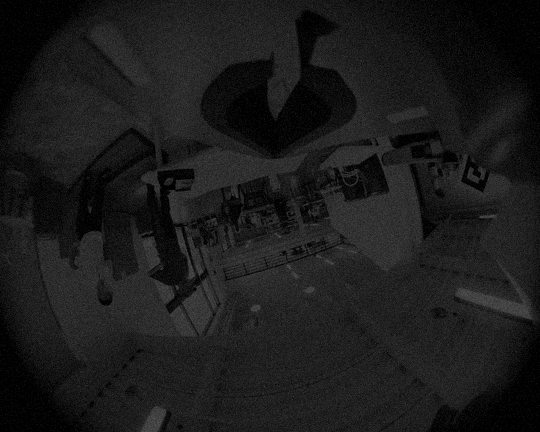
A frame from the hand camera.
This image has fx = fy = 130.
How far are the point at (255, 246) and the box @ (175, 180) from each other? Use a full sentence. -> The box @ (175, 180) lies at a distance from the point at (255, 246) of about 21.1 feet.
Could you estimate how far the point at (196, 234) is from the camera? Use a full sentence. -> The estimated depth of the point at (196, 234) from the camera is 15.7 feet.
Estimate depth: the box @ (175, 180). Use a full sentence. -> The camera is separated from the box @ (175, 180) by 2.5 feet.
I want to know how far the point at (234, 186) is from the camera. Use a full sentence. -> By my estimate, the point at (234, 186) is 9.1 feet from the camera.
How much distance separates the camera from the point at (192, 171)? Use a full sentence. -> The point at (192, 171) lies at roughly 2.7 feet from the camera.
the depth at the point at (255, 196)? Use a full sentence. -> The distance from the camera to the point at (255, 196) is 8.7 feet.
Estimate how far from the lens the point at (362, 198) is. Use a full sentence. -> The distance between the lens and the point at (362, 198) is 9.2 feet.
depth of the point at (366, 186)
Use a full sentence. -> The point at (366, 186) appears at a camera distance of 7.7 feet.
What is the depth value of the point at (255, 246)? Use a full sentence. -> Relative to the camera, the point at (255, 246) sits at a depth of 22.7 feet.
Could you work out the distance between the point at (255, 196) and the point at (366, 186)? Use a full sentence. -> The distance from the point at (255, 196) to the point at (366, 186) is 7.9 feet.
